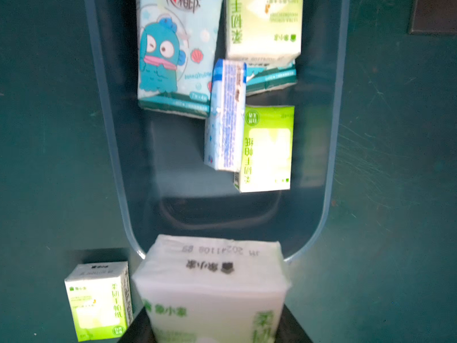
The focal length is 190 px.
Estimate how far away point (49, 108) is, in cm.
17.6
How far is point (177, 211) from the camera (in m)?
0.21
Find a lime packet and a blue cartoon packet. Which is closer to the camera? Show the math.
Lime packet: at (266, 168), depth: about 18.6 cm
Blue cartoon packet: at (178, 25), depth: about 13.2 cm
Comparison: 13.2 < 18.6
Closer to the camera: blue cartoon packet
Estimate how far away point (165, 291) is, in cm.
5.9
